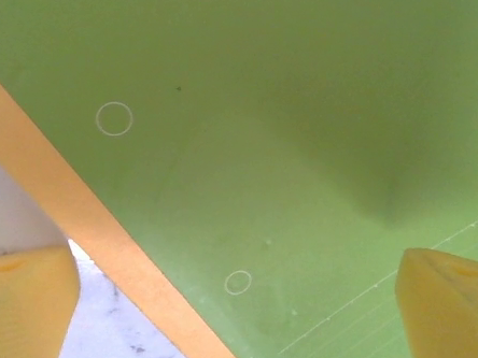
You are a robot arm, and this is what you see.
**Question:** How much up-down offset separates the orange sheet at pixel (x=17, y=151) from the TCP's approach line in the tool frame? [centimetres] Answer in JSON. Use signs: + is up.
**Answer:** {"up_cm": 3}

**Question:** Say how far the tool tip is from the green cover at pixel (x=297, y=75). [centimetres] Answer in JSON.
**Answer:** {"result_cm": 5}

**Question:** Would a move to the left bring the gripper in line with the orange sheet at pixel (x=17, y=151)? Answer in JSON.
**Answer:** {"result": true}

